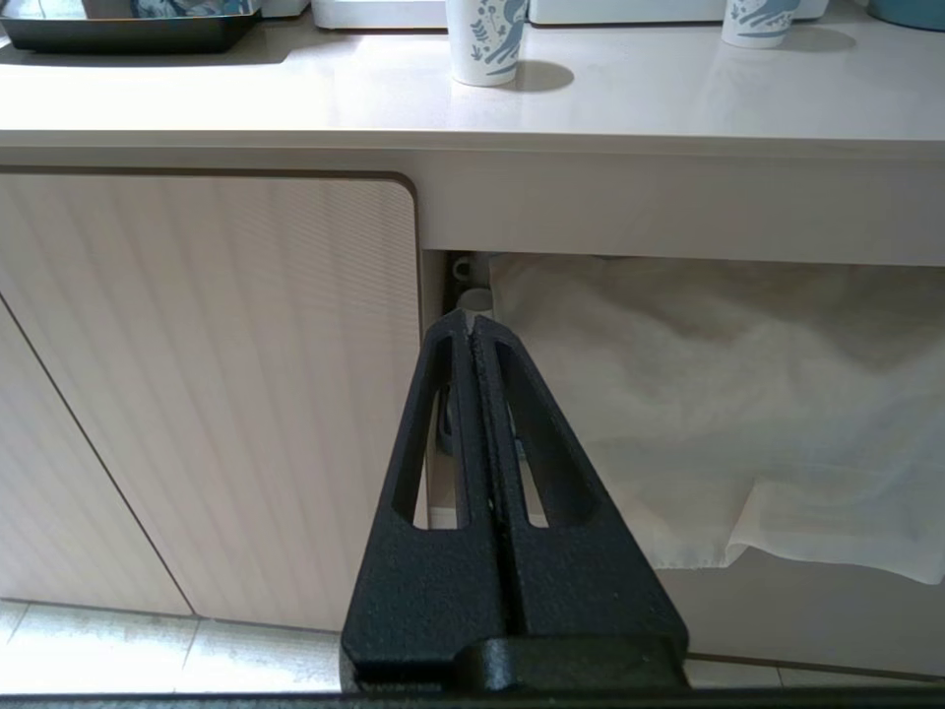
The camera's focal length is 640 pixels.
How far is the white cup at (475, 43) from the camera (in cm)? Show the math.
True size: about 5.5 cm
Endpoints: (450, 43), (520, 43)
Size in the image = 520 - 450 = 70 px
Distance = focal length * true size / size in the image = 640 * 5.5 / 70 = 50.3 cm
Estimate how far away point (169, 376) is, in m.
0.670
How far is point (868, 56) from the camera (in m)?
0.550
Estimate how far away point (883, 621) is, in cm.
89.0
